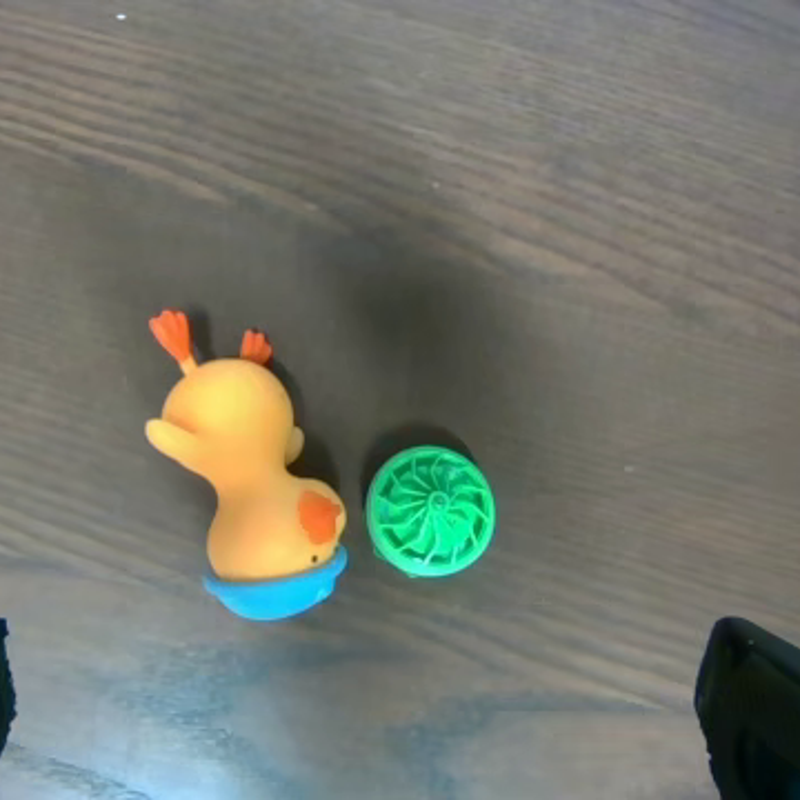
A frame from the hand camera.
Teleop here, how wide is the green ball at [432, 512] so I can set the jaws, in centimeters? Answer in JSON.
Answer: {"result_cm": 5.0}
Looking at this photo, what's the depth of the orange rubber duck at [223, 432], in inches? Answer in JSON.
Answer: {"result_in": 10.6}
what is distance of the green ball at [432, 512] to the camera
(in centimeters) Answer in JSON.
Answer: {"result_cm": 28.2}
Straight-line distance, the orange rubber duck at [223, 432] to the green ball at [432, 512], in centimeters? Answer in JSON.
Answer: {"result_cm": 8.6}
